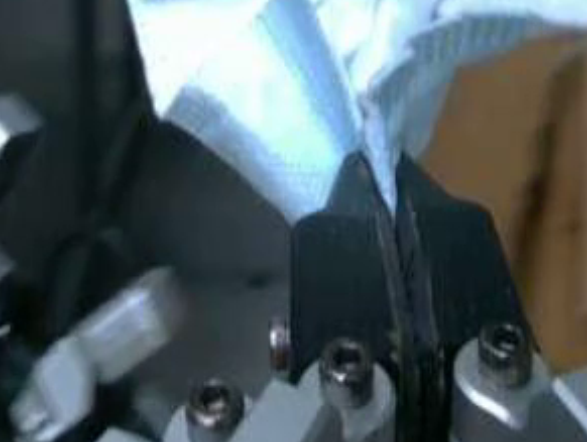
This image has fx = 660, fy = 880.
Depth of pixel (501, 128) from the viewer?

23.8 in

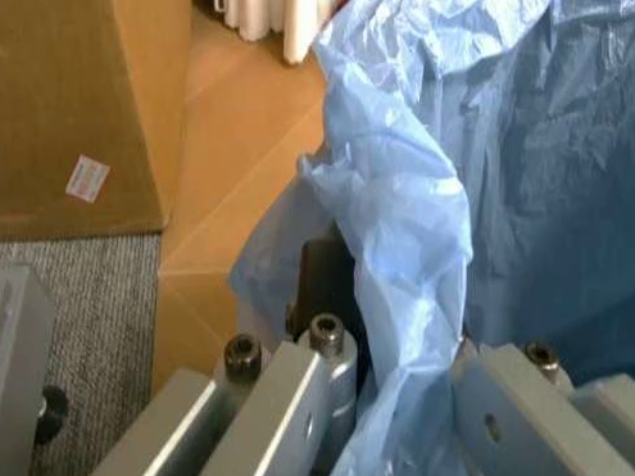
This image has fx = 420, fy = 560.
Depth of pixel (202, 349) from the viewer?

17.1 in

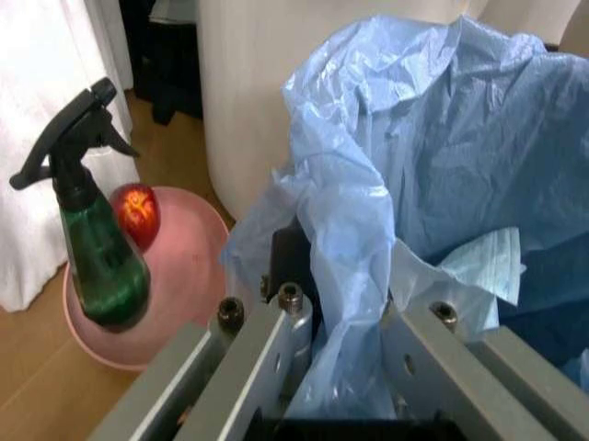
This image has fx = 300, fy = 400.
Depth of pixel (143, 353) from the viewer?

14.3 in

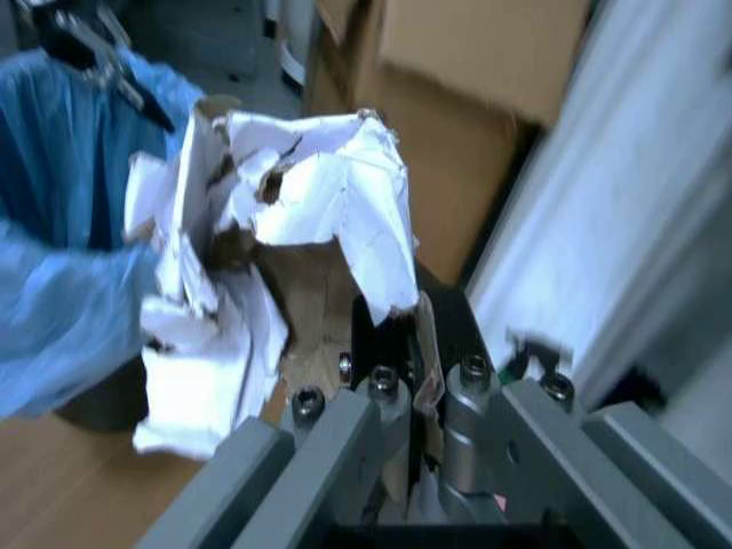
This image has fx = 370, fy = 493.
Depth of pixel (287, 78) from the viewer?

56.8 in

